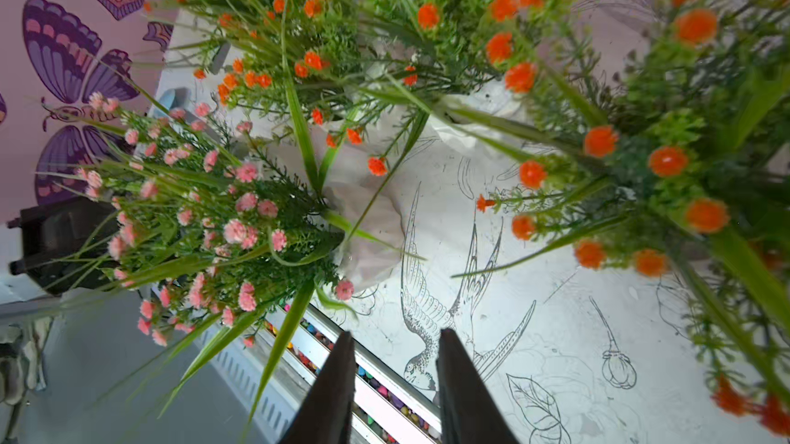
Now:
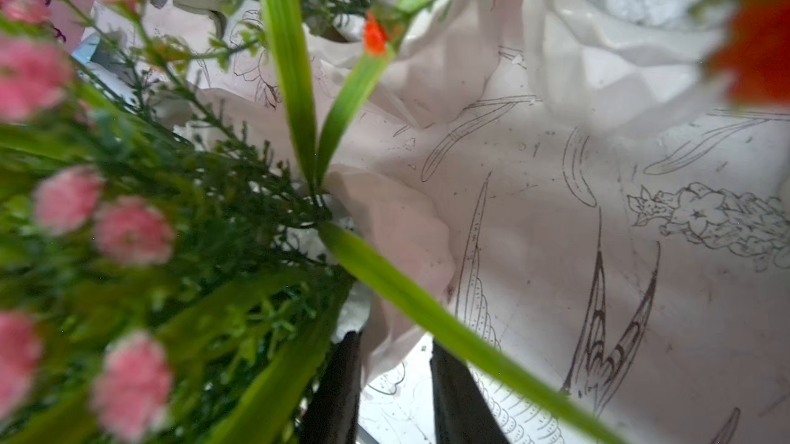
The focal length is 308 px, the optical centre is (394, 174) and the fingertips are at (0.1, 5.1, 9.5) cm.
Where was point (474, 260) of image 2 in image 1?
[411, 233]
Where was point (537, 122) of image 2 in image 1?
[445, 151]
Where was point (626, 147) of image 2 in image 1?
[488, 165]
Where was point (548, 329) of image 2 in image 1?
[449, 268]
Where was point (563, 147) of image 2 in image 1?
[458, 165]
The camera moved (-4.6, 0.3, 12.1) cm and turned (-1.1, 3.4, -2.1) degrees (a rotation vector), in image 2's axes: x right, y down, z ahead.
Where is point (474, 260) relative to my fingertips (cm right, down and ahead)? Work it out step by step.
Match in image 1: (411, 233)
Lens distortion: small
With the camera's turn undone = (411, 233) rotated by (1.1, -3.4, 2.1) degrees = (391, 227)
Shift in x = 391 - 474 = -83 px
Pixels from centre = 391 - 394 = -3 px
Depth = (focal length · move right - pixels from centre · move ahead) / shift = (308 · (-4.6) - (-3) · 12.1) / (-83) = (-1416.8 - (-36.3)) / (-83) = -1380.5 / (-83) = 16.6 cm
Right of the camera ≈ 4.3 cm
Down from the camera ≈ 4.3 cm
Offset = (right, down, depth) - fingertips = (4.3, 4.3, 16.6) - (0.1, 5.1, 9.5) = (4.2, -0.8, 7.1) cm
Between the fingers? no
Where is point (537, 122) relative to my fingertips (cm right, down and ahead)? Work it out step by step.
Match in image 1: (445, 151)
Lens distortion: small
With the camera's turn undone = (445, 151) rotated by (1.1, -3.4, 2.1) degrees = (427, 147)
Shift in x = 427 - 537 = -110 px
Pixels from centre = 427 - 394 = 33 px
Depth = (focal length · move right - pixels from centre · move ahead) / shift = (308 · (-4.6) - 33 · 12.1) / (-110) = (-1416.8 - 399.3) / (-110) = -1816.1 / (-110) = 16.5 cm
Right of the camera ≈ 7.7 cm
Down from the camera ≈ -2.6 cm
Offset = (right, down, depth) - fingertips = (7.7, -2.6, 16.5) - (0.1, 5.1, 9.5) = (7.6, -7.7, 7.0) cm
Between the fingers? no
